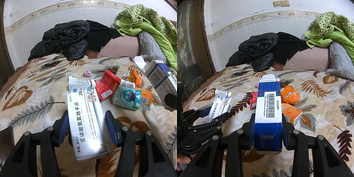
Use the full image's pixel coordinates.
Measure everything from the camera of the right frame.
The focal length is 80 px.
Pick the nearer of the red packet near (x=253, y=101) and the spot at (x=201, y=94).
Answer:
Should be the red packet near (x=253, y=101).
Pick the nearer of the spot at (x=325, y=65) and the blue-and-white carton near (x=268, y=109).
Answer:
Should be the blue-and-white carton near (x=268, y=109).
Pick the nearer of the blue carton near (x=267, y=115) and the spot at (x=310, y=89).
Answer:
Should be the blue carton near (x=267, y=115).
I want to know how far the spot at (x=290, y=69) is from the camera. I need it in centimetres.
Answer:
Depth: 60.8 cm.
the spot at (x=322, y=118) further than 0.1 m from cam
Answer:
Yes
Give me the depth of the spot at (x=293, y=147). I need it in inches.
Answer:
It's about 2.4 in away.
